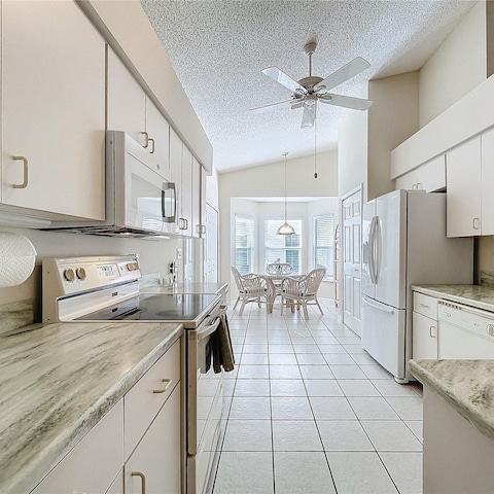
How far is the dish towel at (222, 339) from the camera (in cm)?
189.6
